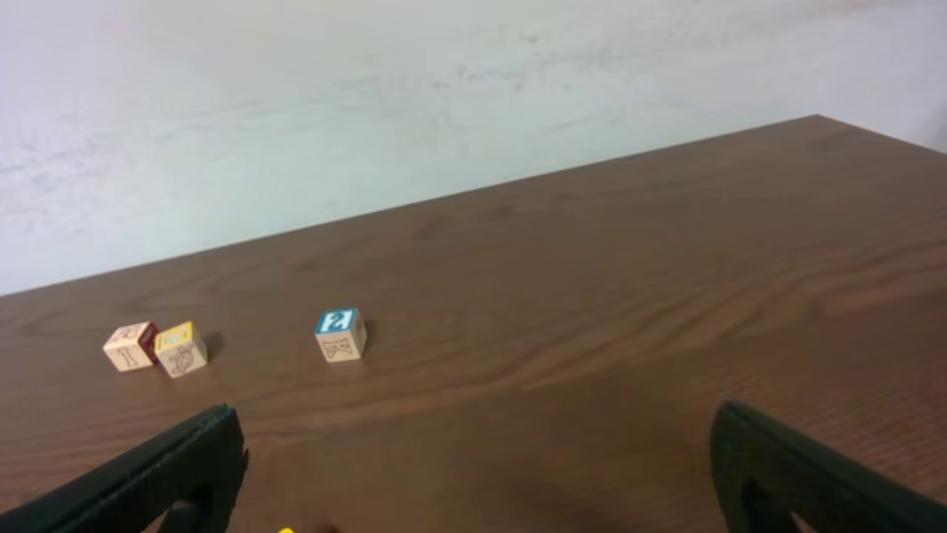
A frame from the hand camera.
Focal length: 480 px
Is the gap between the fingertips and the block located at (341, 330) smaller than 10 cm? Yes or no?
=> no
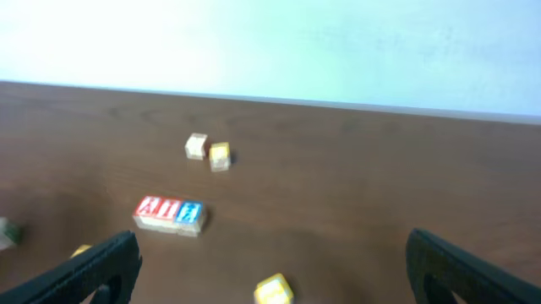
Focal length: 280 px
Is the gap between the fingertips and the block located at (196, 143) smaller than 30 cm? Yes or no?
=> no
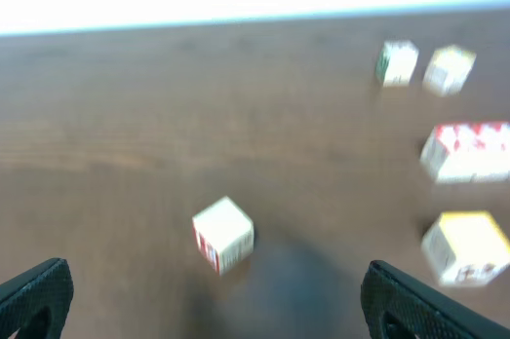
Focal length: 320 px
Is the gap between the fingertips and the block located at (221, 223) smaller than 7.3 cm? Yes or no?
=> no
